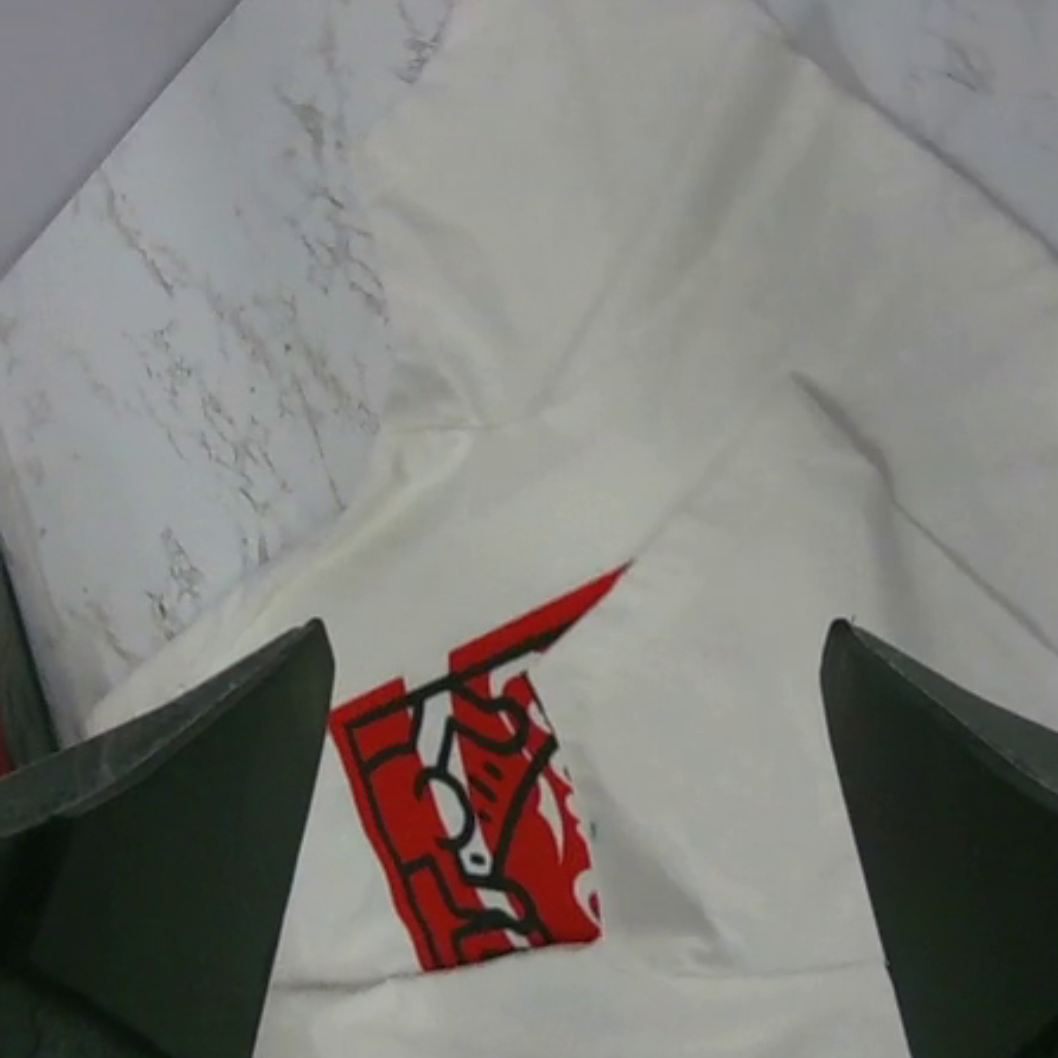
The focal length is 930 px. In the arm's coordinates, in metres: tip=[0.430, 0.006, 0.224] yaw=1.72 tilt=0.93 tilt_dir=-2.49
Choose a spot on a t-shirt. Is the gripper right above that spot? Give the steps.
T-shirt: at (746, 387)
Going straight down, the gripper lands at: (904, 535)
Error right in the picture ≈ -0.060 m
Error up in the picture ≈ 0.053 m
Picture right, in the arm's axes = (cos(yaw), sin(yaw)) = (cos(1.72), sin(1.72)) = (-0.149, 0.989)
Picture up, in the arm's axes = (-sin(yaw), cos(yaw)) = (-0.989, -0.149)
Move = error right × picture right + error up × picture up = -0.060 × (-0.149, 0.989) + 0.053 × (-0.989, -0.149) = (-0.043, -0.067) m
Goal = tip + move = (0.430, 0.006) + (-0.043, -0.067) = (0.387, -0.061) m
Length of the move = √((-0.043)² + (-0.067)²) = 0.080 m
Lined up (within 0.02 m)? 0.080 ≥ 0.02, so no
